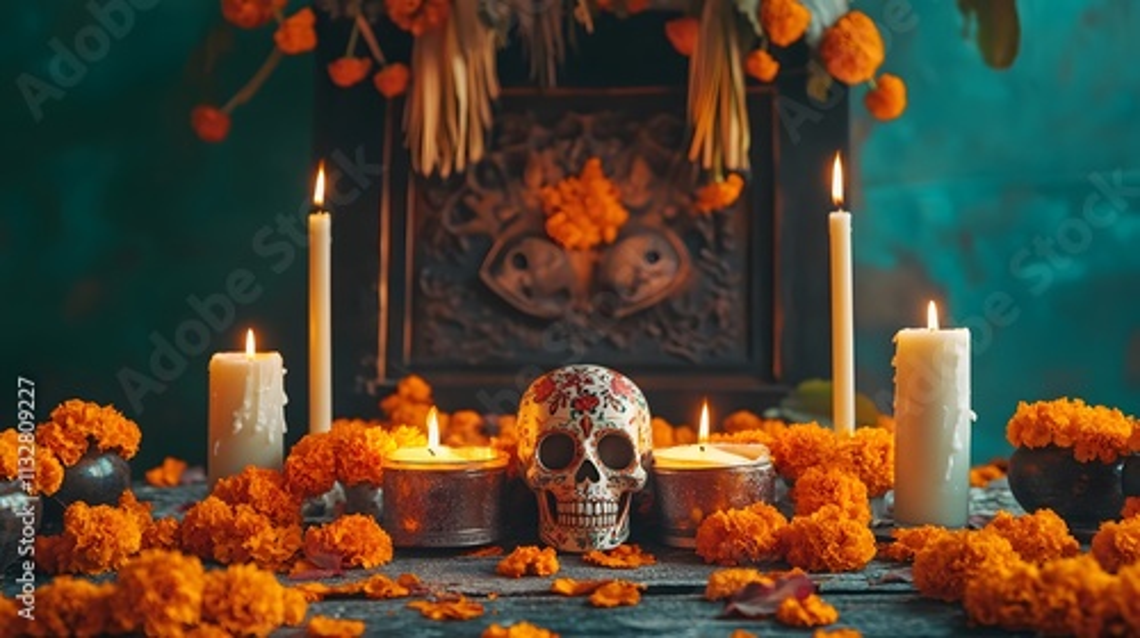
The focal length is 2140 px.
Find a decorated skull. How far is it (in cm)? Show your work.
Position in the image: (584, 454)
Edges: (582, 365), (584, 550)
Span in pixels = sqrt((584 - 582)**2 + (550 - 365)**2) = 185 px
True span ~ 12.8 cm
Depth = focal length * true span / span in pixels = 2140 * 12.8 / 185 = 148.1 cm
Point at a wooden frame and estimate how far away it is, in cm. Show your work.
Position in the image: (502, 381)
Edges: (334, 263), (826, 226)
Span in pixels = sqrt((826 - 334)**2 + (263 - 226)**2) = 493 px
True span ~ 47.6 cm
Depth = focal length * true span / span in pixels = 2140 * 47.6 / 493 = 206.6 cm
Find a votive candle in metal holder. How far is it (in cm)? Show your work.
Position in the image: (443, 497)
Edges: (384, 506), (502, 488)
Span in pixels = sqrt((502 - 384)**2 + (506 - 488)**2) = 119 px
True span ~ 8.4 cm
Depth = focal length * true span / span in pixels = 2140 * 8.4 / 119 = 151.1 cm
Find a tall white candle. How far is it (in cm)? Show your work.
Position in the image: (842, 311)
Edges: (837, 153), (844, 434)
Span in pixels = sqrt((844 - 837)**2 + (434 - 153)**2) = 281 px
True span ~ 21.3 cm
Depth = focal length * true span / span in pixels = 2140 * 21.3 / 281 = 162.2 cm
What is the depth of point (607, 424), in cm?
147.5
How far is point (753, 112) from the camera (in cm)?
207.1
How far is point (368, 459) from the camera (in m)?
1.538
